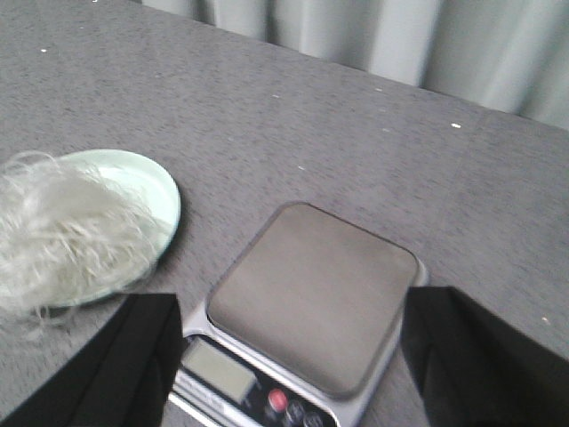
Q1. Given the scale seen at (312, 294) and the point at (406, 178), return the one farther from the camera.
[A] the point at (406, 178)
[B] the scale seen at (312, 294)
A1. [A] the point at (406, 178)

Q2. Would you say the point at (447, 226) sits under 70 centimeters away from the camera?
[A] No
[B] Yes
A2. [B] Yes

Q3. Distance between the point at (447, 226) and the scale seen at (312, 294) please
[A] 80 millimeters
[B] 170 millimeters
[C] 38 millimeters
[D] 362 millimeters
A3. [B] 170 millimeters

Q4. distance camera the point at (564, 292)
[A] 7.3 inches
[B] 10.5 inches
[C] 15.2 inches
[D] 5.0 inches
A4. [C] 15.2 inches

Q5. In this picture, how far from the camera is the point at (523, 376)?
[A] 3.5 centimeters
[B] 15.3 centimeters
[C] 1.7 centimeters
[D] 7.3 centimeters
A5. [D] 7.3 centimeters

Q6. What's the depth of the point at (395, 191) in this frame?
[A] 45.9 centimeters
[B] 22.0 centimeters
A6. [A] 45.9 centimeters

